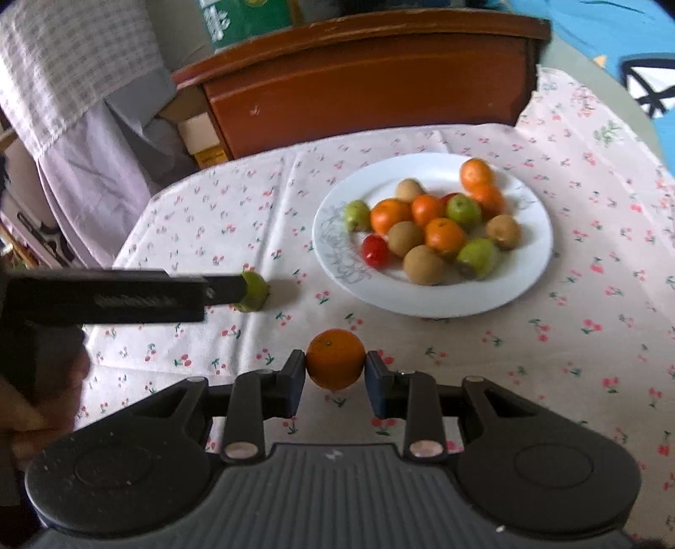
[INFO] farther from camera (the point at (129, 243) vs the point at (539, 339)): The point at (129, 243)
[INFO] lens-to-point at (393, 411) distance: 3.7 in
[INFO] the point at (113, 404) z-depth: 8.3 in
[INFO] the point at (597, 300) z-depth: 6.9 in
